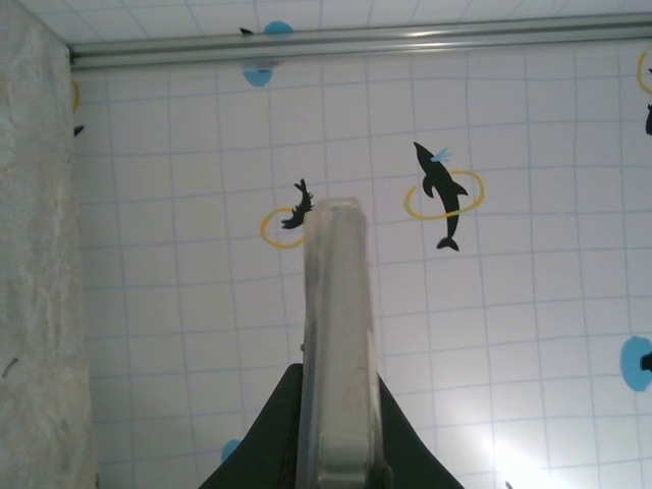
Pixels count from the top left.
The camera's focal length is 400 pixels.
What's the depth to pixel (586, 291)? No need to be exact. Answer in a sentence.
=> Pixel (586, 291) appears at a camera distance of 68 centimeters.
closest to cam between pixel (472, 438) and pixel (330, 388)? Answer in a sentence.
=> Between pixel (472, 438) and pixel (330, 388), the one more in the foreground is pixel (330, 388).
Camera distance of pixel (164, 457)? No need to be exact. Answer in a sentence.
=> In this image, the depth of pixel (164, 457) is roughly 64 centimeters.
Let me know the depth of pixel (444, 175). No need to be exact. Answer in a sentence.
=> The camera's distance to pixel (444, 175) comes out to 66 centimeters.
